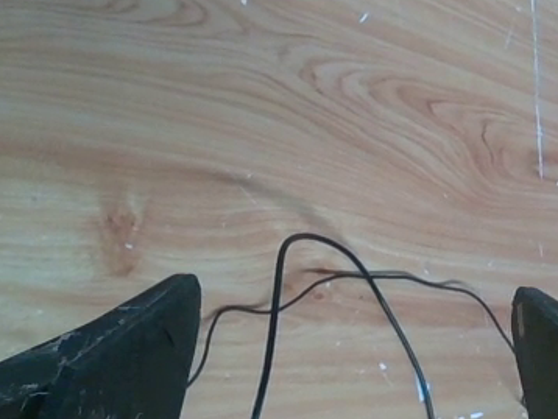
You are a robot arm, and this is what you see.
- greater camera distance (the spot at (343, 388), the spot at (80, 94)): The spot at (343, 388)
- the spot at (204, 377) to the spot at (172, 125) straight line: 10.6 cm
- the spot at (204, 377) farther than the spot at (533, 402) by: 13.5 cm
